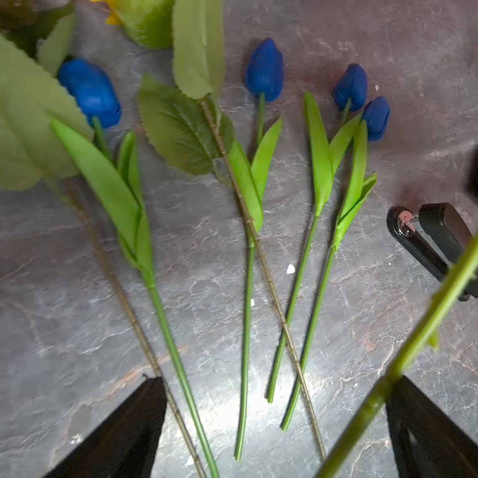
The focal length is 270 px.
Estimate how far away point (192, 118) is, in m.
0.221
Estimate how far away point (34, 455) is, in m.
0.168
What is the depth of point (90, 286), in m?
0.190
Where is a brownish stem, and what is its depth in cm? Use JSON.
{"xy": [71, 190], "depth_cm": 19.3}
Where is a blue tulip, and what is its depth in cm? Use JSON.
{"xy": [85, 80], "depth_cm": 17.7}
